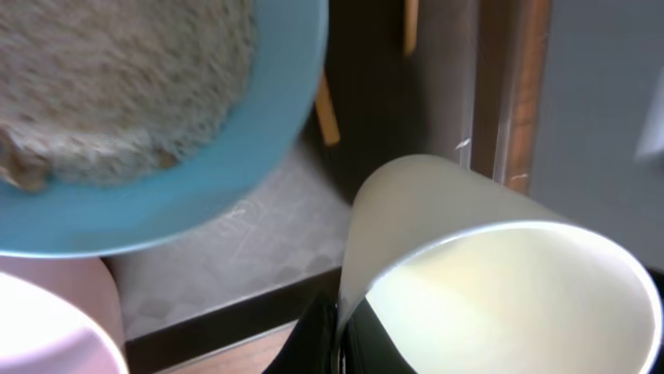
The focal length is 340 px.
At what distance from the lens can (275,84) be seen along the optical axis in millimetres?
101

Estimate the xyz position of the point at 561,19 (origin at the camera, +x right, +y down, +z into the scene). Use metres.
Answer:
(0.109, -0.081, 0.160)

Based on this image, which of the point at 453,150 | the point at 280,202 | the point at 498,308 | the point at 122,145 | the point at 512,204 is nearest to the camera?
the point at 512,204

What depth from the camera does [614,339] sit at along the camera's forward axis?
0.093 metres

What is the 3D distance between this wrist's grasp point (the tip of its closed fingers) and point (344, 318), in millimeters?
23

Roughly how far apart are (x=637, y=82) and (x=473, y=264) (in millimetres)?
103

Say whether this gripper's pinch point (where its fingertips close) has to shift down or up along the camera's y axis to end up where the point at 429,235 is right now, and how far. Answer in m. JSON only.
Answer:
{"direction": "up", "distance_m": 0.023}

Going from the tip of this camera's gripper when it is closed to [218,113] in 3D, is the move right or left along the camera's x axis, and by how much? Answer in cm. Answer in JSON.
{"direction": "left", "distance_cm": 3.8}

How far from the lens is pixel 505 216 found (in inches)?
2.94

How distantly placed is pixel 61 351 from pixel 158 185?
0.101 meters

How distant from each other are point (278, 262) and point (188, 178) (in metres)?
0.078

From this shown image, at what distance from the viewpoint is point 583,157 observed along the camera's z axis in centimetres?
17.1

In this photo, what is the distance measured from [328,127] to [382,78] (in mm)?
32

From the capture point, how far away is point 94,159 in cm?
10.4

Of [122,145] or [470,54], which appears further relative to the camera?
[470,54]

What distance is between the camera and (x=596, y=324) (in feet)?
0.321

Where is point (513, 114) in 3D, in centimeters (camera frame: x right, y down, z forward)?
(9.9, -4.0, 18.5)

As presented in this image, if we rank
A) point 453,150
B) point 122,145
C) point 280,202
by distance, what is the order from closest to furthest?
1. point 122,145
2. point 280,202
3. point 453,150

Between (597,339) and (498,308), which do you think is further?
(498,308)

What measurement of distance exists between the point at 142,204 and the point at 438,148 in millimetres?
136

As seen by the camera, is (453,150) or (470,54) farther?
(453,150)

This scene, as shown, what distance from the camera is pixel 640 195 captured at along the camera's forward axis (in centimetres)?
15.3

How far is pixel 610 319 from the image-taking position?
9.4 centimetres

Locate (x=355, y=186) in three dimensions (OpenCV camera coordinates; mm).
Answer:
(10, -1, 167)

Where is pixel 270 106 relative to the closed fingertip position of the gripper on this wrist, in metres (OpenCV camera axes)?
(-0.018, -0.058, 0.007)

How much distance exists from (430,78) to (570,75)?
0.073 meters

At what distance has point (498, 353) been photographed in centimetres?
11.9
